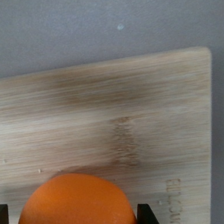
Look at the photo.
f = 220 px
Along the hand's up/down axis, how far is the wooden cutting board near 91,139 from the gripper's pointing line?
(A) up by 2.1in
(B) down by 2.1in
=> (A)
how much left or right till im lined up with the wooden cutting board near 91,139
=> Right by 0.5in.
What's the spacing between the jaw tips and the orange near 78,219?
(A) 3.0in
(B) 2.0in
(C) 7.0in
(D) 4.6in
=> (B)
